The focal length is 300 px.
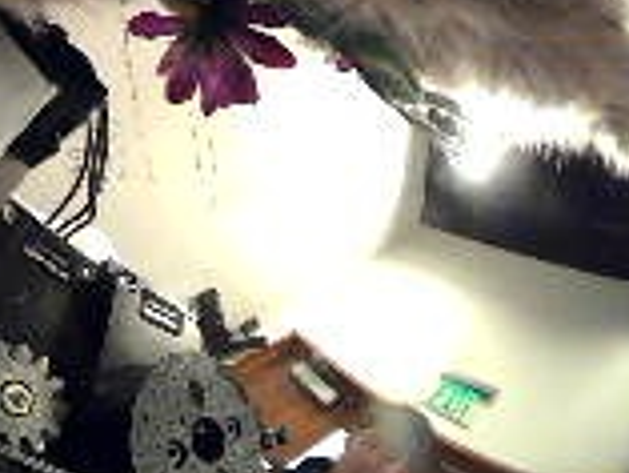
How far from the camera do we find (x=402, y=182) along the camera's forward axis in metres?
2.268

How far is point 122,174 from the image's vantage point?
35.65 inches

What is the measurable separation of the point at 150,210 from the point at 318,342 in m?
1.114

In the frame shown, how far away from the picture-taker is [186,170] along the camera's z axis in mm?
1071

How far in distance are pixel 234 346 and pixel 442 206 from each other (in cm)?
193.4

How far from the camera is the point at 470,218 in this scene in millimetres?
2483

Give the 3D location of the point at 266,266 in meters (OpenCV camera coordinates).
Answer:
(-0.230, 0.154, 1.570)

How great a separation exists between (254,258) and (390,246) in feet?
4.179

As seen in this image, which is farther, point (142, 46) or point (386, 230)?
point (386, 230)

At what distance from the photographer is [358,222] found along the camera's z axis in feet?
6.600

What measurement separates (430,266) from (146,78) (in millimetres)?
2142

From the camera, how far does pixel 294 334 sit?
1702 millimetres

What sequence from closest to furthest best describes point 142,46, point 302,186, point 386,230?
1. point 142,46
2. point 302,186
3. point 386,230

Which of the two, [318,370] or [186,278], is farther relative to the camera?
[318,370]

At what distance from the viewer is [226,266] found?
54.91 inches

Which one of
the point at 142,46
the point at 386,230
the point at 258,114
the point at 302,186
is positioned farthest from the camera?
the point at 386,230

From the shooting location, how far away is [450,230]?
103.28 inches

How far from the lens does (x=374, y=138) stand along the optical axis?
185.8cm

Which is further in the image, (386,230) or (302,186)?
(386,230)

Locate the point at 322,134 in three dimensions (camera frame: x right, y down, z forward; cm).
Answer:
(5.4, -50.5, 151.8)

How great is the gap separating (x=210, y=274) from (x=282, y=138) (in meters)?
0.694

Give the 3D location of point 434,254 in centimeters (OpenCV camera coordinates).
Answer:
(89.4, 17.8, 238.0)

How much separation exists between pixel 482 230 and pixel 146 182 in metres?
2.459
